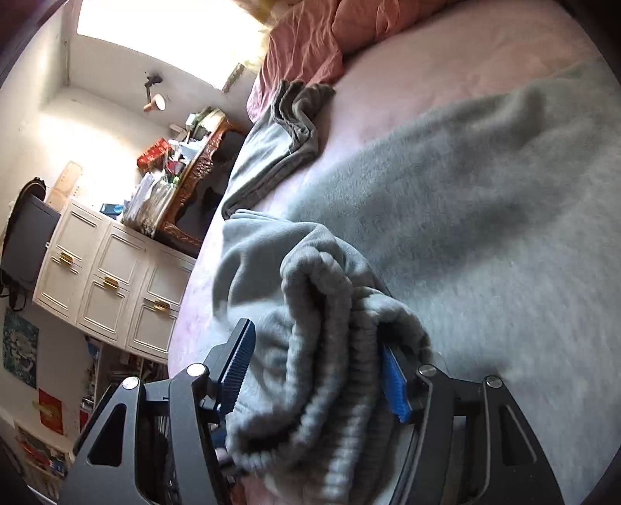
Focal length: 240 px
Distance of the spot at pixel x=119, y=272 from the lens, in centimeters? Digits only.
98.7

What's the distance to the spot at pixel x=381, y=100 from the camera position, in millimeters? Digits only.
247

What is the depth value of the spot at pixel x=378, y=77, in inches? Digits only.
11.1

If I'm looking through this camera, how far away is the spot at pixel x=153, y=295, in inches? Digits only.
43.5

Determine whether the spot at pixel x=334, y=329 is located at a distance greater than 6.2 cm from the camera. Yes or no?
Yes.

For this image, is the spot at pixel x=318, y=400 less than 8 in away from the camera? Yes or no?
Yes.

